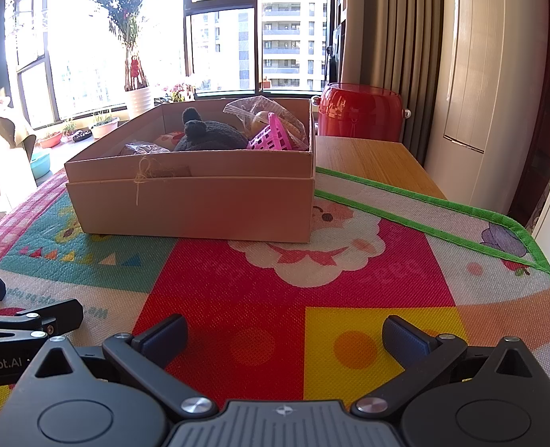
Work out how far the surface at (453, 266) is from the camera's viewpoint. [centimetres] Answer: 19.0 centimetres
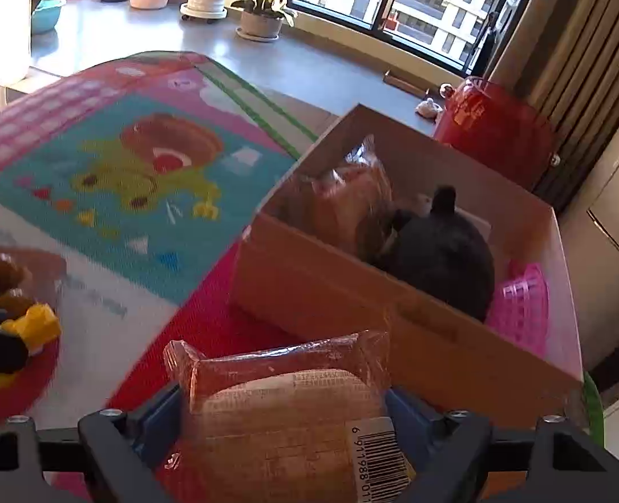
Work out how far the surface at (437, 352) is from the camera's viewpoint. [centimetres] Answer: 21.2 centimetres
